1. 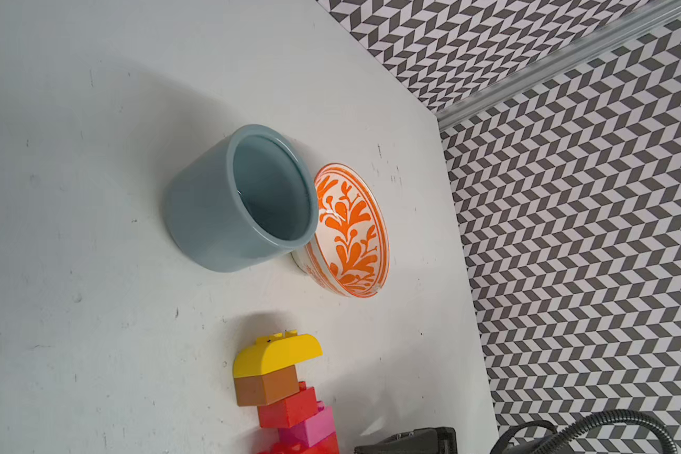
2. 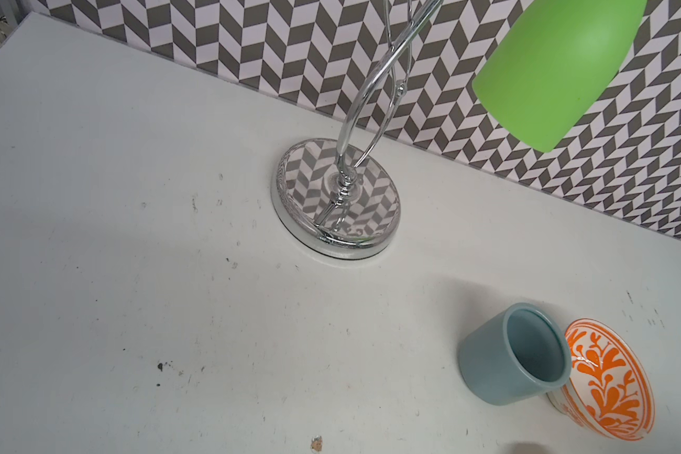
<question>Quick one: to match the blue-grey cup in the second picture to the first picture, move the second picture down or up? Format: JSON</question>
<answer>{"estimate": "up"}</answer>
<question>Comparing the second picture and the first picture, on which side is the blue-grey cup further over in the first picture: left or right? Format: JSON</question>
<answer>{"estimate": "left"}</answer>
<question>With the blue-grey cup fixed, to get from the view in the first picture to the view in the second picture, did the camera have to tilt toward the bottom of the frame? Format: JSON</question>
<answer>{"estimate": "no"}</answer>
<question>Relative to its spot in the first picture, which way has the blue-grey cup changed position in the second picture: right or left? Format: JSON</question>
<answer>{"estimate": "right"}</answer>
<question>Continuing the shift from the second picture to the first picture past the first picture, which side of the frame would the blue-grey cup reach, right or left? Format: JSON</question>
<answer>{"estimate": "left"}</answer>
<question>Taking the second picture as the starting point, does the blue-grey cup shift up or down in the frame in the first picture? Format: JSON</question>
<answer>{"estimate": "up"}</answer>
